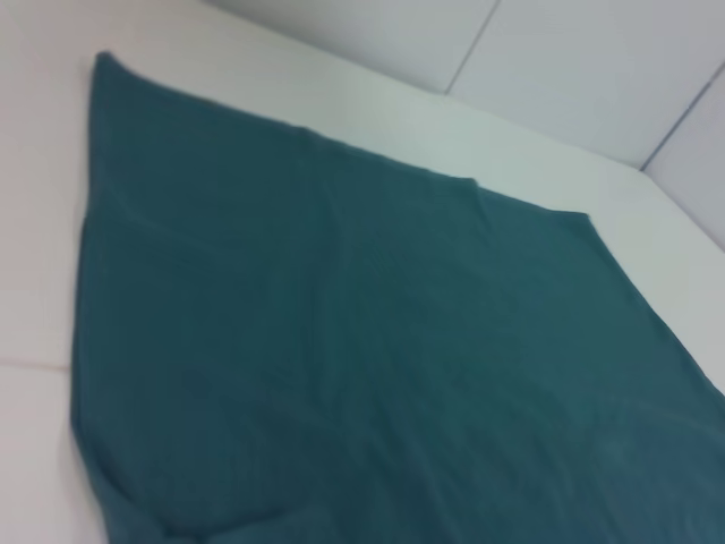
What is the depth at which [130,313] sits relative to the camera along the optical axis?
0.36 metres

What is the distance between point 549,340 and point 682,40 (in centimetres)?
65.7

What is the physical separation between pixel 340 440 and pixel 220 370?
2.83 inches

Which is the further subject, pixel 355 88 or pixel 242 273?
pixel 355 88

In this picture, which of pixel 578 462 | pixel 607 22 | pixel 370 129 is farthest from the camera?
pixel 607 22

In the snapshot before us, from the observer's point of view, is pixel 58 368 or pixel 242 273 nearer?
pixel 58 368

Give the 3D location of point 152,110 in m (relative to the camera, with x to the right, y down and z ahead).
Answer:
(-0.157, -0.128, 0.537)

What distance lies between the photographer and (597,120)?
1033 millimetres

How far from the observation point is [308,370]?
38.5 cm

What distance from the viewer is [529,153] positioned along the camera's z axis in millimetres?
918

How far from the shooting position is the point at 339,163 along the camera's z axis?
0.62 meters

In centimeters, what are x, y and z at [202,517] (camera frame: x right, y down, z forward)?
(-6.4, 10.1, 29.2)

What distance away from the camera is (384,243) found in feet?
1.79

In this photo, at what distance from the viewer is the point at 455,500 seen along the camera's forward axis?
14.12 inches

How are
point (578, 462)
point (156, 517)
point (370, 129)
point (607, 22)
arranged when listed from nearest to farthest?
point (156, 517) → point (578, 462) → point (370, 129) → point (607, 22)

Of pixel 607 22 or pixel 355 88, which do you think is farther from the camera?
pixel 607 22

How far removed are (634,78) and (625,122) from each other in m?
0.07

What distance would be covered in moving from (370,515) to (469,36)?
28.80 inches

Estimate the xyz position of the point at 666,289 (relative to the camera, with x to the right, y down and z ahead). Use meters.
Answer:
(0.333, 0.014, 0.745)

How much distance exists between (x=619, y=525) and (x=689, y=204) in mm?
754

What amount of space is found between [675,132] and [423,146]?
1.730 feet

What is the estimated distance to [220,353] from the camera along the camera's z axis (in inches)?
14.54

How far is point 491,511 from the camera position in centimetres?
36.4
